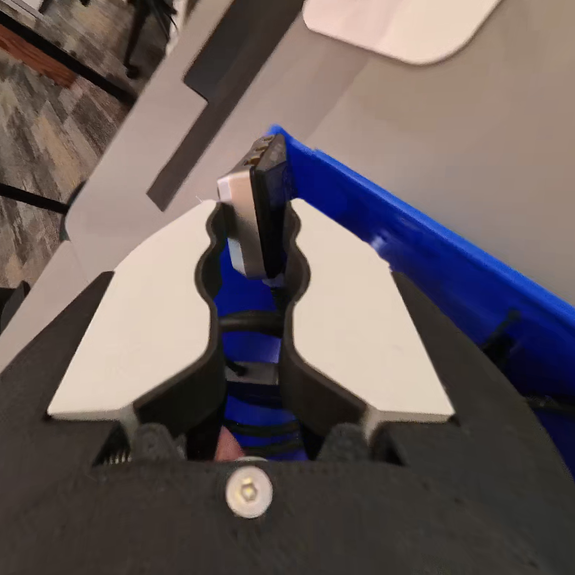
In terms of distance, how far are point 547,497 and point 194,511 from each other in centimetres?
4.9

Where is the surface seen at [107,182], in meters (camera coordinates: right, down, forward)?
(-0.248, -0.144, 0.468)

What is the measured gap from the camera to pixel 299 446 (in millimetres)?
243

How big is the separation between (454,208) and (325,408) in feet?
0.705

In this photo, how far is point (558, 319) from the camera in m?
0.135

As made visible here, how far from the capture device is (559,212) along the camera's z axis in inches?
8.65

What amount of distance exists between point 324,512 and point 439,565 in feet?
0.044

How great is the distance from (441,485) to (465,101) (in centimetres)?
26.4

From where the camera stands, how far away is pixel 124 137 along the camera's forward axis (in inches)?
18.25

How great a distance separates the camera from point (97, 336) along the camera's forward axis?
0.074 metres

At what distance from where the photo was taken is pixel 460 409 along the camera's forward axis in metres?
0.070

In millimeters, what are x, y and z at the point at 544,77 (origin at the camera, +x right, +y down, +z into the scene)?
(156, -131, 228)

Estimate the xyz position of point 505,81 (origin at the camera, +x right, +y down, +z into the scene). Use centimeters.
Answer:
(14.0, -13.6, 23.9)

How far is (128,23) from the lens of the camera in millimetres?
1888

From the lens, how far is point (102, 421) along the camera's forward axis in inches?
2.45

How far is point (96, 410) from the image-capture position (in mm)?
63
